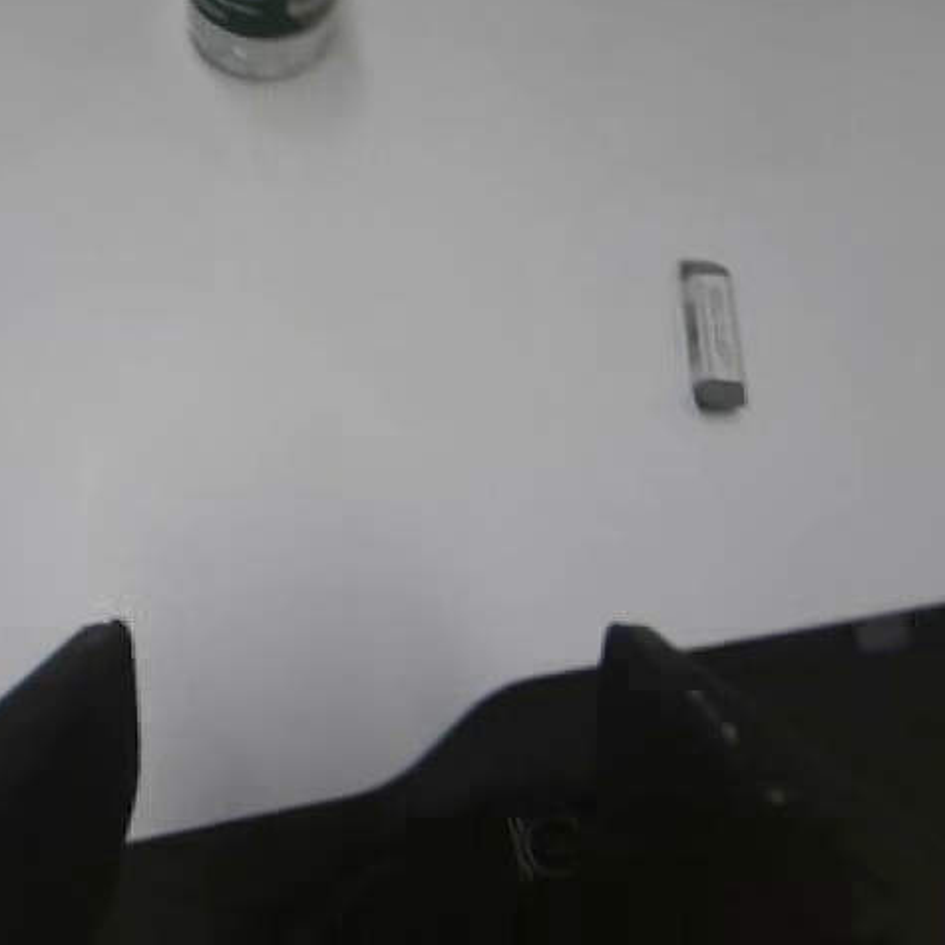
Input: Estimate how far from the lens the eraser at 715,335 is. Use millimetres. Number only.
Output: 362
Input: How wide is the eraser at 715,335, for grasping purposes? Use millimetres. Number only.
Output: 19
